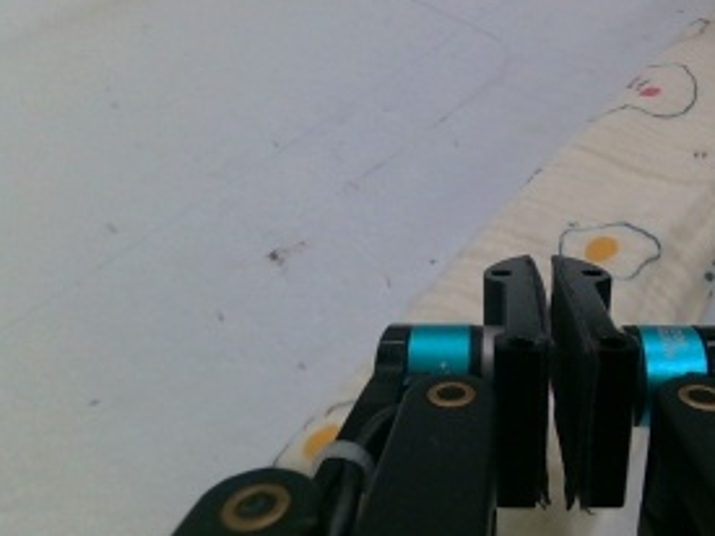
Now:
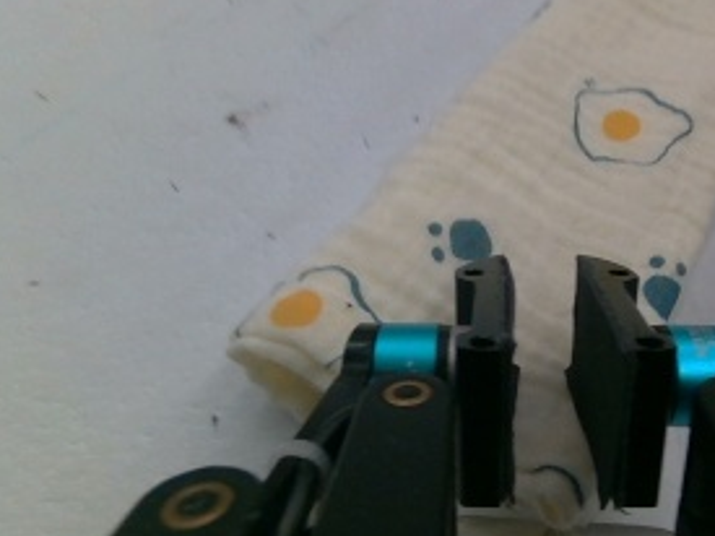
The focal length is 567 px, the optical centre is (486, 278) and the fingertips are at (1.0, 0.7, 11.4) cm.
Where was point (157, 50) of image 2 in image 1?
[212, 189]
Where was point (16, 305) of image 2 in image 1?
[78, 423]
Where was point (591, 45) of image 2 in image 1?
[573, 196]
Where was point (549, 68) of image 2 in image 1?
[536, 219]
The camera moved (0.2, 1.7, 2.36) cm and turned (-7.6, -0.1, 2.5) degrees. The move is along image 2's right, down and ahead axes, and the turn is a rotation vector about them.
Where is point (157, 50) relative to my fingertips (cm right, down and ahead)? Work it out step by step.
Match in image 1: (212, 189)
Lens distortion: small
With the camera's turn undone = (212, 189) rotated by (7.6, 0.1, -2.5) degrees = (200, 123)
Parallax in y = 123 - 50 = 73 px
Pixels from centre = 123 - 278 = -155 px
Depth = (focal length * move down - pixels from centre * move ahead) / parallax = (567 * 1.7 - (-155) * 2.36) / 73 = (963.9 - (-365.8)) / 73 = 1329.7 / 73 = 18.2 cm
Right of the camera: about -10.7 cm
Down from the camera: about -7.4 cm
From the fingertips = (right, down, depth) - fingertips = (-10.7, -7.4, 18.2) - (1.0, 0.7, 11.4) = (-11.7, -8.1, 6.8) cm
Between the fingers? no
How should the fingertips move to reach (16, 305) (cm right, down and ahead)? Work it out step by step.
Match in image 1: (78, 423)
Lens distortion: small
With the camera's turn undone = (78, 423) rotated by (7.6, 0.1, -2.5) degrees = (95, 362)
Parallax in x = 95 - 16 = 79 px
Pixels from centre = 95 - 486 = -391 px
Depth = (focal length * move right - pixels from centre * move ahead) / parallax = (567 * 0.2 - (-391) * 2.36) / 79 = (113.4 - (-922.76)) / 79 = 1036.16 / 79 = 13.1 cm
Right of the camera: about -11.0 cm
Down from the camera: about 0.6 cm
From the fingertips = (right, down, depth) - fingertips = (-11.0, 0.6, 13.1) - (1.0, 0.7, 11.4) = (-12.0, -0.1, 1.7) cm
Between the fingers? no
